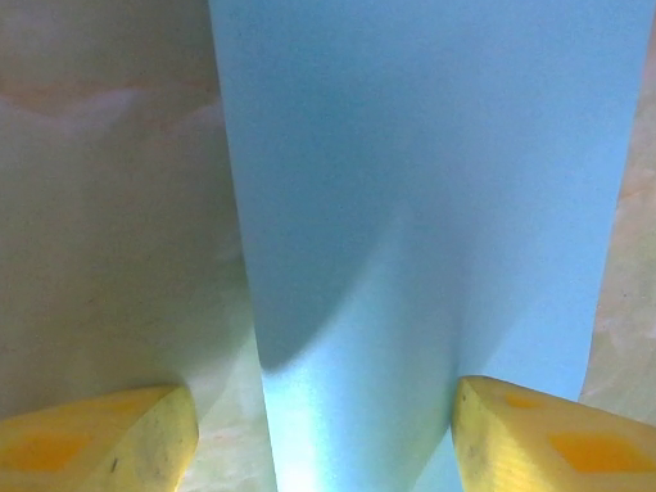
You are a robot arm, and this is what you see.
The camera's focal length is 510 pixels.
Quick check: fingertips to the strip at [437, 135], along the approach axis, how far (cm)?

1.1 cm along the approach axis.

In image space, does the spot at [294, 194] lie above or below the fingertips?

The spot at [294, 194] appears above the fingertips in the picture.

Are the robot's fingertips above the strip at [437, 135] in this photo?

No.

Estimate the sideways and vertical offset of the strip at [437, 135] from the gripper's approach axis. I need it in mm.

You'd move 20 mm right and 43 mm up.

